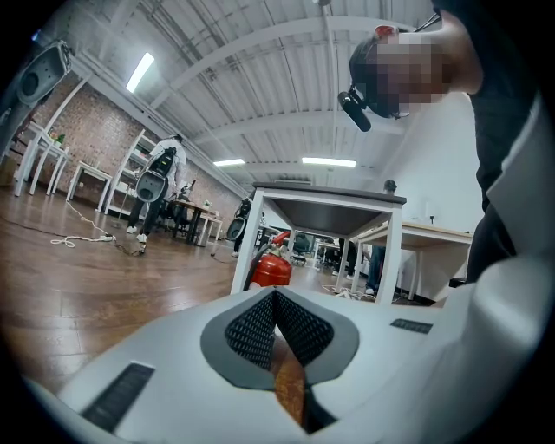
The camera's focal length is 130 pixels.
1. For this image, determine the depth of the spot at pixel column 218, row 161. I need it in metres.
About 3.67 metres from the camera.
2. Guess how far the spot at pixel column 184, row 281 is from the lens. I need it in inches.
About 31 inches from the camera.
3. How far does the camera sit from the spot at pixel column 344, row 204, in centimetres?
Approximately 58 centimetres.
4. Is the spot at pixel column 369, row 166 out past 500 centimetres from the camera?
No
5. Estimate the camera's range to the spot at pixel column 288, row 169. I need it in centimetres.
Maybe 399 centimetres.
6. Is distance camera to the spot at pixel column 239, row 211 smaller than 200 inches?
Yes
